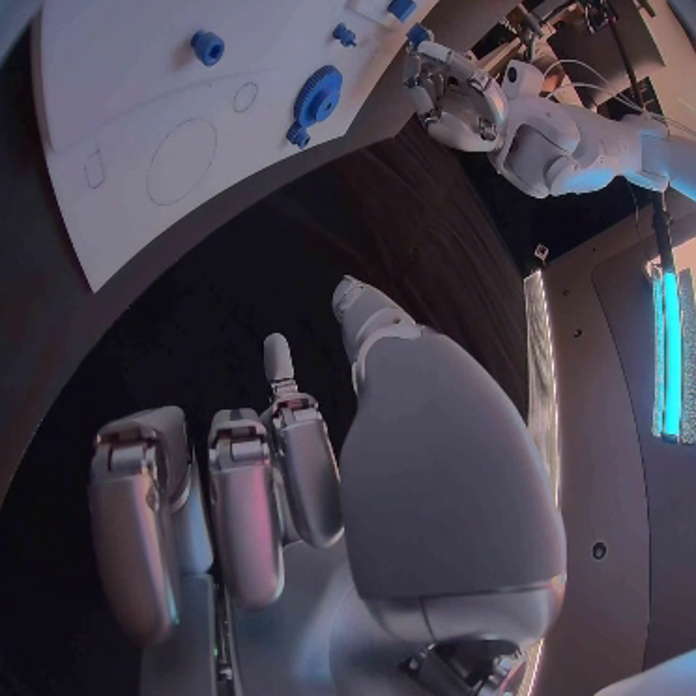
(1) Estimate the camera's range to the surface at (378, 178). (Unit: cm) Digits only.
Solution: 111.2
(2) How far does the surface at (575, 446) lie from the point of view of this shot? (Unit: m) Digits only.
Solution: 1.175
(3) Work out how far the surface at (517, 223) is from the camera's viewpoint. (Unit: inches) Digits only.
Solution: 91.8
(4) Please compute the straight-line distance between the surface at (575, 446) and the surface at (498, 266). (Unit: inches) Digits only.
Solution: 54.2
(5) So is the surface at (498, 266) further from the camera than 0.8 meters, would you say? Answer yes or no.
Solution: yes
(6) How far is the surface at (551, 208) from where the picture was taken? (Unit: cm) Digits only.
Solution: 209.0
